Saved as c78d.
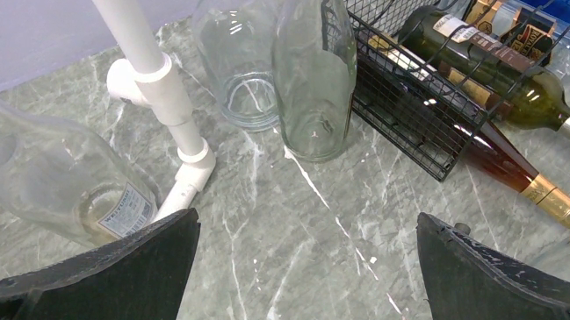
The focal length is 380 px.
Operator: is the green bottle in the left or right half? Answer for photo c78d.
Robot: right
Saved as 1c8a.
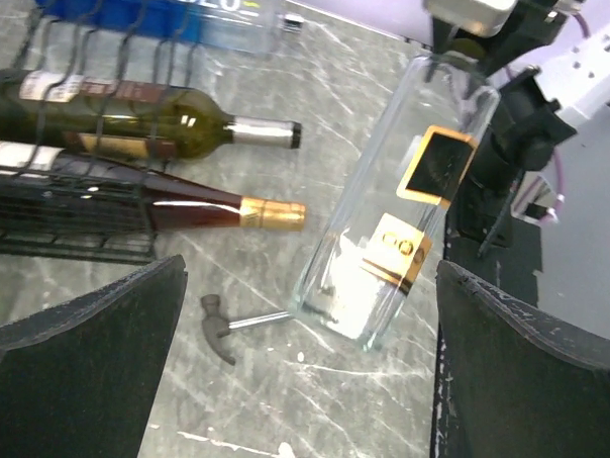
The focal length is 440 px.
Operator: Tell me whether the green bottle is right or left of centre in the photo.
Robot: left
